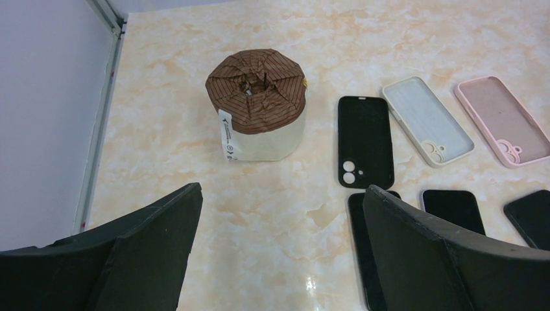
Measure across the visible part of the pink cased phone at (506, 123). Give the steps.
Actual size ~ 15.2 cm
Edge pixels: (476, 79), (533, 162)
Apparent size = sqrt((533 - 476)**2 + (162 - 79)**2) = 101 px
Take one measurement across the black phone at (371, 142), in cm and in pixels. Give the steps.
Actual size ~ 7.8 cm
Edge pixels: (338, 142), (391, 142)
Apparent size = 391 - 338 = 53 px
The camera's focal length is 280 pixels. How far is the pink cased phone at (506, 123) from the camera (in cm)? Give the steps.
Distance = focal length * actual size / apparent size = 280 * 15.2 / 101 = 42.1 cm
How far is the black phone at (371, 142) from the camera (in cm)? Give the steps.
Distance = focal length * actual size / apparent size = 280 * 7.8 / 53 = 41.2 cm
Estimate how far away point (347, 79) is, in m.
0.472
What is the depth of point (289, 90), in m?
0.328
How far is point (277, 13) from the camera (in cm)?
55.2
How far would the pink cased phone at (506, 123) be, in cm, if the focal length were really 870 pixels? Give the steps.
Distance = focal length * actual size / apparent size = 870 * 15.2 / 101 = 130.9 cm
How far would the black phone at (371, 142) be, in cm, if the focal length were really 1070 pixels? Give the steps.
Distance = focal length * actual size / apparent size = 1070 * 7.8 / 53 = 157.5 cm
